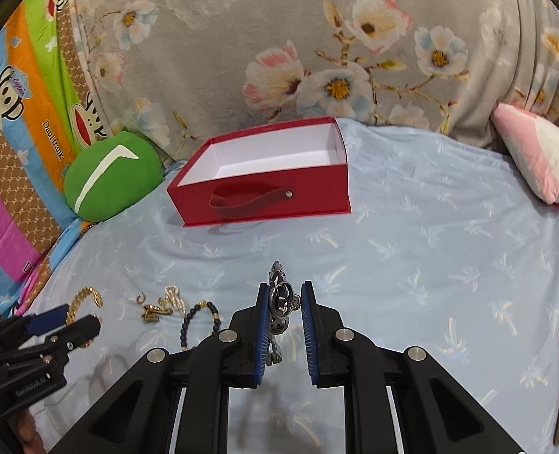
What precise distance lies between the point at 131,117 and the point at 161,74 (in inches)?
7.83

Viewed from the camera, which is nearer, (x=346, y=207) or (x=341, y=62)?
(x=346, y=207)

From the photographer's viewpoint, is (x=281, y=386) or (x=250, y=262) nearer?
(x=281, y=386)

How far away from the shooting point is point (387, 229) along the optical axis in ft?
1.10

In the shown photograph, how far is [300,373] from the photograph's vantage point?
19.4cm

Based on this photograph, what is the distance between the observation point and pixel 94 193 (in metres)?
0.55

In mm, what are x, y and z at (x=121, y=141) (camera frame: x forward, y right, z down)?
(631, -539, -294)

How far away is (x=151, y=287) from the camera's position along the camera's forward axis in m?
0.33

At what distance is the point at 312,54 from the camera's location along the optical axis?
0.47 m

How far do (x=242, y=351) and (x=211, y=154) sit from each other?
580mm

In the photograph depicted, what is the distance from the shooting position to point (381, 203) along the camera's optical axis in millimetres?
390

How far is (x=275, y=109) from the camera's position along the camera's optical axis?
61.2 centimetres

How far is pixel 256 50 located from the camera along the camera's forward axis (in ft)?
1.56

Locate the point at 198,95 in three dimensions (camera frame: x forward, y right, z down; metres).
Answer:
(0.581, -0.236, -0.382)

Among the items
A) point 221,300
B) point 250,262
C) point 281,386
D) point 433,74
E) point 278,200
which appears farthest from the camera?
point 433,74

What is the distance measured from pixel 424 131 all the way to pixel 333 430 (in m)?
0.70

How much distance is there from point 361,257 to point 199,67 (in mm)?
619

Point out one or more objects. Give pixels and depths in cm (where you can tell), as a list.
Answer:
- silver wristwatch [280, 300]: 11.6 cm
- black bead bracelet [194, 325]
